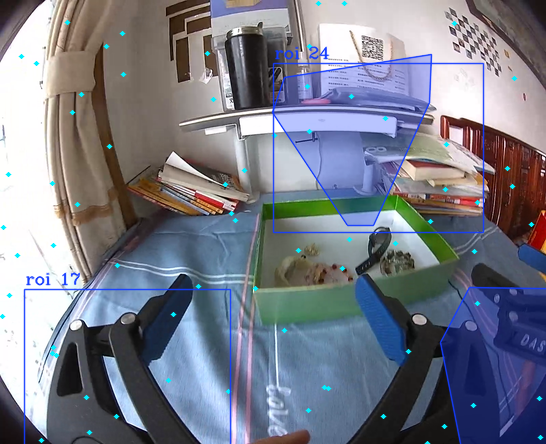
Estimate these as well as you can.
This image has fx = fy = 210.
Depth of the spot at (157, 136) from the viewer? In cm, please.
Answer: about 55.4 cm
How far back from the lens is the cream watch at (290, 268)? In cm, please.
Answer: about 28.9 cm
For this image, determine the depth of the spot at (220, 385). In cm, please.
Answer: about 17.1 cm
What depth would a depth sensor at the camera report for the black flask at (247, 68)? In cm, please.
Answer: about 28.7 cm
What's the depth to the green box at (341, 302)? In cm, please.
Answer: about 21.9 cm
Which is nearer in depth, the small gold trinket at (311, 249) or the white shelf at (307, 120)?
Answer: the white shelf
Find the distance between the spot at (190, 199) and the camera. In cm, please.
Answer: about 48.5 cm
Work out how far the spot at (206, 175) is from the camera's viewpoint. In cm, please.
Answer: about 52.6 cm
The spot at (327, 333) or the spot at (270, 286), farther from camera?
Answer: the spot at (270, 286)
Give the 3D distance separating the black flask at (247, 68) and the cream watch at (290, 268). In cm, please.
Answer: about 32.7 cm
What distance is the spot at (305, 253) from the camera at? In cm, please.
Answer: about 36.0 cm
